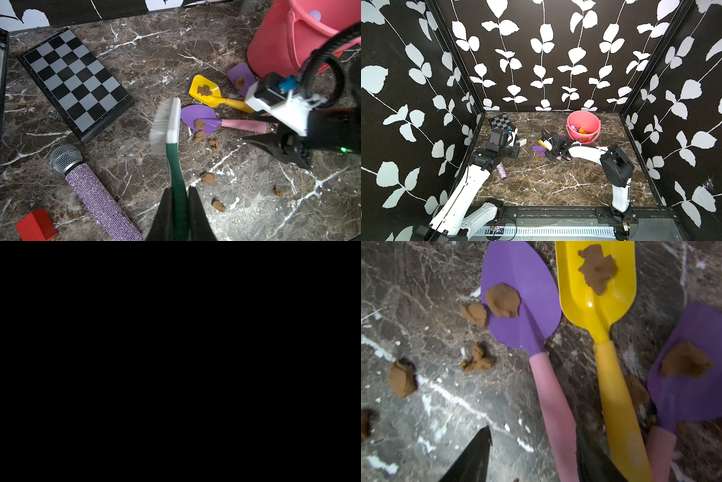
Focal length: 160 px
Q1. Please find the distance between the square purple trowel at (711, 364) and the gripper's fingertips. In m, please. Return JSON.
A1. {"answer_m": 0.154}

